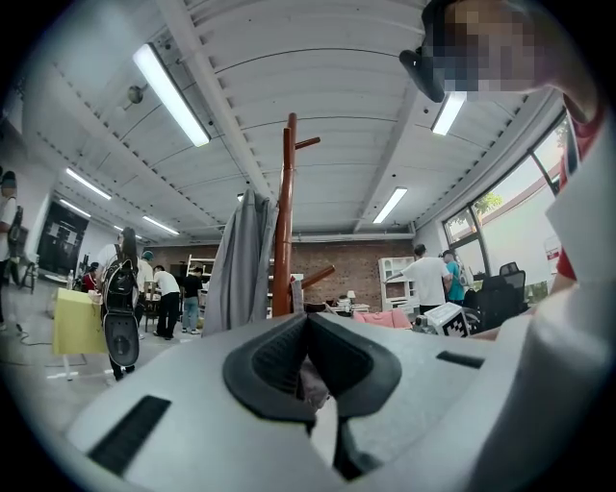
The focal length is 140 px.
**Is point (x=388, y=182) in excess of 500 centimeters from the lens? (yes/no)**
No

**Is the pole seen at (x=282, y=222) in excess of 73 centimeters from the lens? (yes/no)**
No

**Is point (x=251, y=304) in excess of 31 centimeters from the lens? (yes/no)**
No

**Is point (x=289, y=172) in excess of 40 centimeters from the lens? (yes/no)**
No

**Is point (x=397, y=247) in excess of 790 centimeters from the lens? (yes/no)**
No

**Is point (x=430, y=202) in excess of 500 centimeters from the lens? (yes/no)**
No

